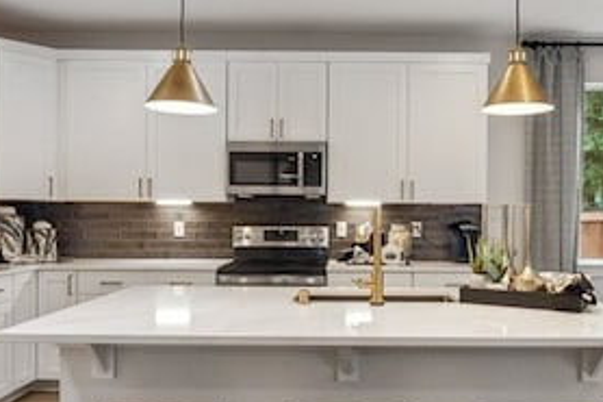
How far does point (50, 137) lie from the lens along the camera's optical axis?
182 inches

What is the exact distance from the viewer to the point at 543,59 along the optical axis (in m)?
4.56

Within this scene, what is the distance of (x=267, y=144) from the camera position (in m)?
4.48

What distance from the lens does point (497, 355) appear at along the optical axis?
2.11 m

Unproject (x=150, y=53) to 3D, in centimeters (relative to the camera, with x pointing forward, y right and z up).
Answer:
(459, -106, 106)

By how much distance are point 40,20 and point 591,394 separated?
14.3 ft

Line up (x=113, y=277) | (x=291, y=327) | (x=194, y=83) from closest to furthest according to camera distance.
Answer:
(x=291, y=327), (x=194, y=83), (x=113, y=277)

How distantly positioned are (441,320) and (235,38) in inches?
133

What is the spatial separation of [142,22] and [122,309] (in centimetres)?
301

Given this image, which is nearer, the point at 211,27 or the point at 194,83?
the point at 194,83

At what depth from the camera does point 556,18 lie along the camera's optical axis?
4245 mm

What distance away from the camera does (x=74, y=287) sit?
169 inches

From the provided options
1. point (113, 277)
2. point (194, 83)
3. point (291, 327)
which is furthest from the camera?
point (113, 277)

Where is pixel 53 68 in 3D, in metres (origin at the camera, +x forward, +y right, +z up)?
(4.64, -1.76, 0.94)

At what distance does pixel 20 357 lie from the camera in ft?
13.9

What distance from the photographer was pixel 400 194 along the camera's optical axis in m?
4.45

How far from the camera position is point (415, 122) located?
443 cm

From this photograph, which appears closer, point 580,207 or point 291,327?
point 291,327

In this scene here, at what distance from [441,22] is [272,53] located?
1.23 metres

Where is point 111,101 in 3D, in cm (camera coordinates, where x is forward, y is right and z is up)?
(462, -135, 71)

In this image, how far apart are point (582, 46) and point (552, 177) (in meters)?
1.03

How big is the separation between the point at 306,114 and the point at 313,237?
0.91 meters

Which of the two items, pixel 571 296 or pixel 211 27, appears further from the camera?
pixel 211 27
